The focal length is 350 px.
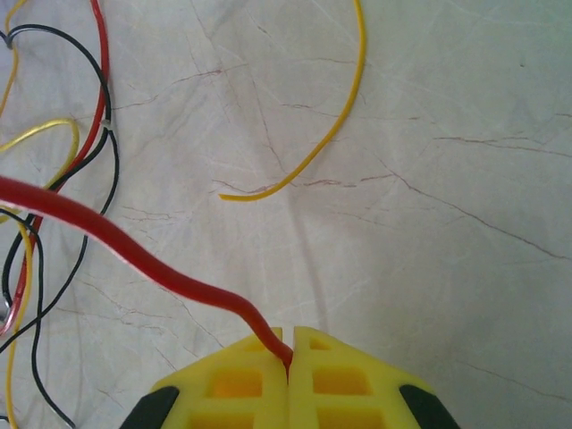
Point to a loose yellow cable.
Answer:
(331, 134)

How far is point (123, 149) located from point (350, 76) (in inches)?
4.33

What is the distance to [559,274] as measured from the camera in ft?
0.277

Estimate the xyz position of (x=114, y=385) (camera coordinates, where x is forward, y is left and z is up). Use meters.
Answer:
(0.154, 0.074, -0.075)

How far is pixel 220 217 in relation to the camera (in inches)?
5.28

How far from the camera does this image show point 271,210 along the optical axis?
124 millimetres

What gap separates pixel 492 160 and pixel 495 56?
0.029m

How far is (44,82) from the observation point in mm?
203

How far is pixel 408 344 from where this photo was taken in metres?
0.099

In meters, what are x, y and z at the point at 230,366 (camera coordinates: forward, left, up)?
(0.072, 0.011, -0.031)

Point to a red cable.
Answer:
(117, 236)

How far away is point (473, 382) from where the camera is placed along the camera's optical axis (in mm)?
91

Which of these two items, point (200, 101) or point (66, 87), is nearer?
point (200, 101)

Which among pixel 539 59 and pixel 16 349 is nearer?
pixel 539 59

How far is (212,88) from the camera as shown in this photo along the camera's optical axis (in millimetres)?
141

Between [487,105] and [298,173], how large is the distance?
0.058 metres

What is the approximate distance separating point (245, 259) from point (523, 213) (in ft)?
0.281

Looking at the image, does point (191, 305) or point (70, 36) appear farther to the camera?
point (70, 36)

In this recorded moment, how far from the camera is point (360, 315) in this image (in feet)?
0.348
